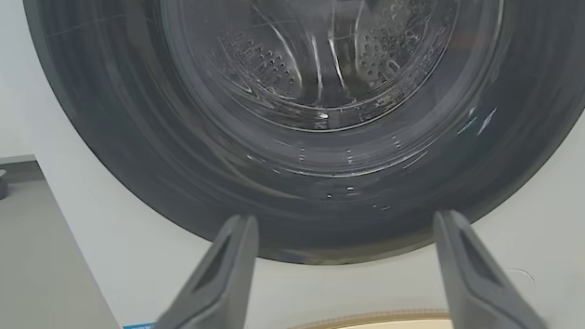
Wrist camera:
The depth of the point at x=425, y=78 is 18.2in.
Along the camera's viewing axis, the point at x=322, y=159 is 18.6in out.
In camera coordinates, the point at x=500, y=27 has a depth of 15.7in.
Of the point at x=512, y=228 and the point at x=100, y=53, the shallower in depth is the point at x=100, y=53.
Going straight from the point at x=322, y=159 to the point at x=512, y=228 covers 9.5in.
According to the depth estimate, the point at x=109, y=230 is 19.1in from the camera.
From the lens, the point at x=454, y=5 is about 16.6in away.
